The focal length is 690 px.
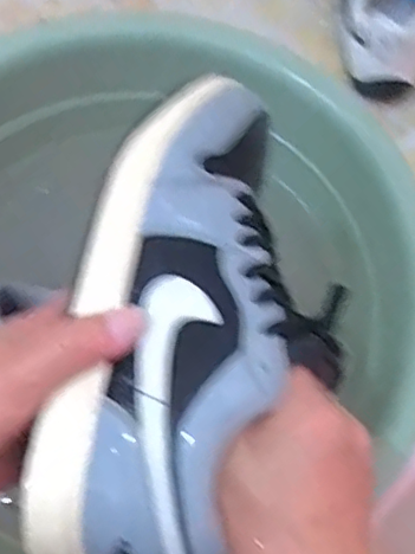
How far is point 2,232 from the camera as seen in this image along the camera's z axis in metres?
0.61

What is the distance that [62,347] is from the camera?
11.54 inches

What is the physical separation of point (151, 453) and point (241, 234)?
117 mm

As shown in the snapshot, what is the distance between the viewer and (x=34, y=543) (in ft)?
0.94

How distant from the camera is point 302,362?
1.022 feet

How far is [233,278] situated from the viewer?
0.32 meters

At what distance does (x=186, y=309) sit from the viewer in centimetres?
30.8

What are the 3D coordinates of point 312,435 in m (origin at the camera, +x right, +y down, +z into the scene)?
(0.044, 0.066, 0.284)

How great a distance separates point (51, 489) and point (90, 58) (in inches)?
15.39

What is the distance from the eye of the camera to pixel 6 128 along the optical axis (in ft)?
1.93

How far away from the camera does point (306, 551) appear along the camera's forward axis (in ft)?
0.88

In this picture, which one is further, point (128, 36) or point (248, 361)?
point (128, 36)

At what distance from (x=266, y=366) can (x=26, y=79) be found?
37.4cm

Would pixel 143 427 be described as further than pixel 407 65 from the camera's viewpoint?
No

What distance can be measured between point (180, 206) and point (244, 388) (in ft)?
0.31

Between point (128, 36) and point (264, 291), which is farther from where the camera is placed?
point (128, 36)

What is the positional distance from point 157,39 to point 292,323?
341mm

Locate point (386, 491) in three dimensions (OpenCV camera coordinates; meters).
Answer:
(0.120, 0.144, 0.449)

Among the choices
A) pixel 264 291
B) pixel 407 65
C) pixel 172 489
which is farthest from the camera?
pixel 407 65

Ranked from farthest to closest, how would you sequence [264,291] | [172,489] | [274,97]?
1. [274,97]
2. [264,291]
3. [172,489]

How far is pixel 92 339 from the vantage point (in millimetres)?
295

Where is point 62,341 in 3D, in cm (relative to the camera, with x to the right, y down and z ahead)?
(-6.1, 2.8, 29.3)

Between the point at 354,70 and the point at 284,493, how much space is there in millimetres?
532
